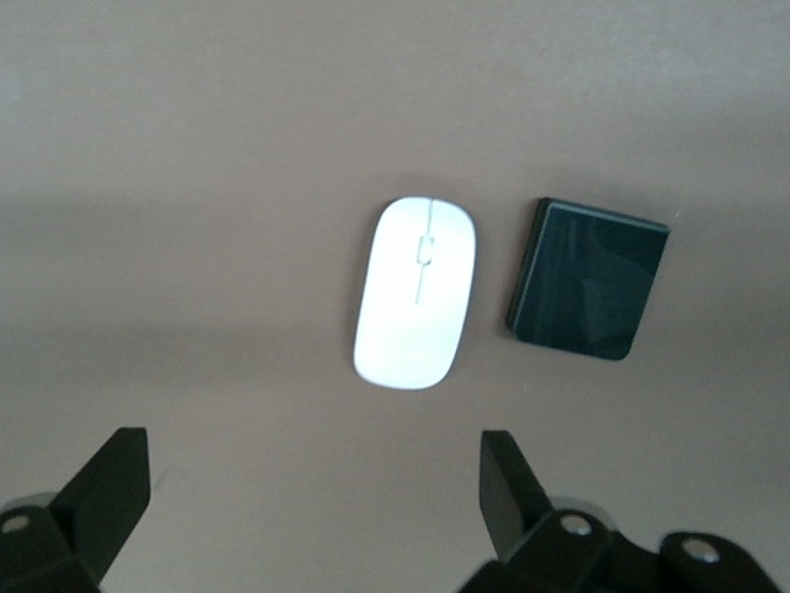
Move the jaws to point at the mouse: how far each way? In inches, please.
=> 1.9 to the right / 1.7 up
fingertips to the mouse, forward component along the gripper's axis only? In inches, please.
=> 5.6
